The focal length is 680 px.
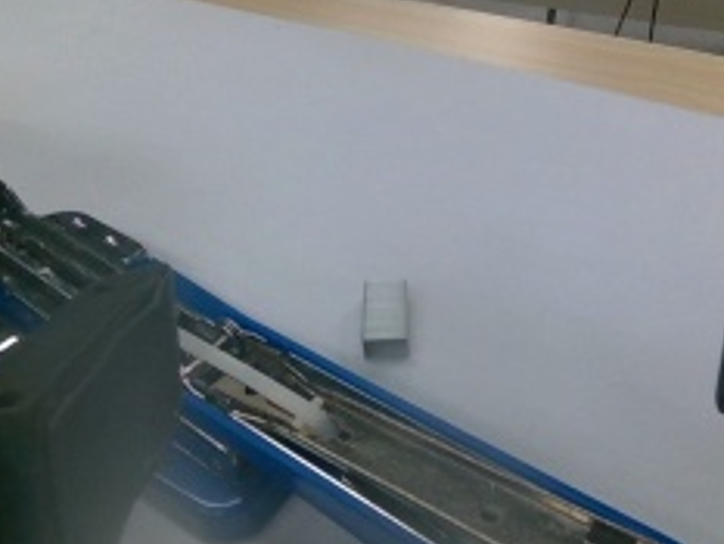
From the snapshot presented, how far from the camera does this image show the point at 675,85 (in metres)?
0.328

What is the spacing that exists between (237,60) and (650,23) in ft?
3.826

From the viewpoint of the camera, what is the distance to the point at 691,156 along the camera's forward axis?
9.69 inches

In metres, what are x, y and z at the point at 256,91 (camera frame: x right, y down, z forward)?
(-0.049, -0.084, 0.316)

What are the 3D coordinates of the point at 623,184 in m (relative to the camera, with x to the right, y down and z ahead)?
(0.094, -0.031, 0.238)

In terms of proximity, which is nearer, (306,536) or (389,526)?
(389,526)

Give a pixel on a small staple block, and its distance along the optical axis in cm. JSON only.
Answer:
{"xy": [383, 312], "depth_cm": 19.5}

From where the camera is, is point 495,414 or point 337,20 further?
point 337,20

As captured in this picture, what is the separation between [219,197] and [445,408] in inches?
4.99

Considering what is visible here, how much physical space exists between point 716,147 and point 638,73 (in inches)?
4.20

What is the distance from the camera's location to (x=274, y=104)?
0.306 meters

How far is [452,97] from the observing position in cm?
29.3

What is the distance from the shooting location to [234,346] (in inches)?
6.17

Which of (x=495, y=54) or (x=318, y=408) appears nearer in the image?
(x=318, y=408)

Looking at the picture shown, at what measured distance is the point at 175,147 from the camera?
0.936 ft

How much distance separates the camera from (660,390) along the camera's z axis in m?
0.173

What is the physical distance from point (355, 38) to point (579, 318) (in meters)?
0.214

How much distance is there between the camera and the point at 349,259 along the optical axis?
0.223 metres
